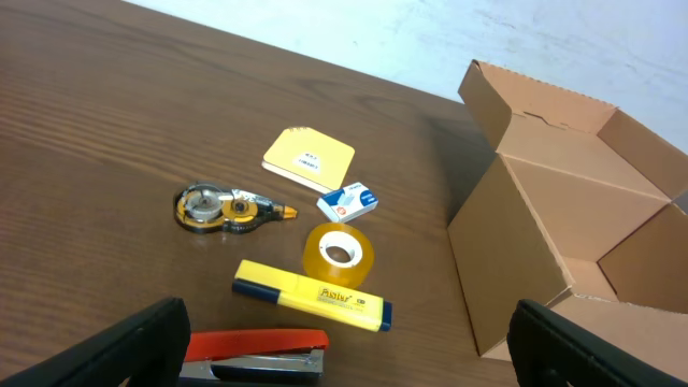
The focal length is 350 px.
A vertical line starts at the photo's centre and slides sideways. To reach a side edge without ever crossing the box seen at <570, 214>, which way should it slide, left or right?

left

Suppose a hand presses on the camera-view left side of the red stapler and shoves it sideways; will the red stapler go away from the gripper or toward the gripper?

toward the gripper

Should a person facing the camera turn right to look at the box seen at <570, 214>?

no

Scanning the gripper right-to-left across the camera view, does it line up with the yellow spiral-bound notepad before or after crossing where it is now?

after

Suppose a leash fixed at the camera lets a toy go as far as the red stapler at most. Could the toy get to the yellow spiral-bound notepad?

no

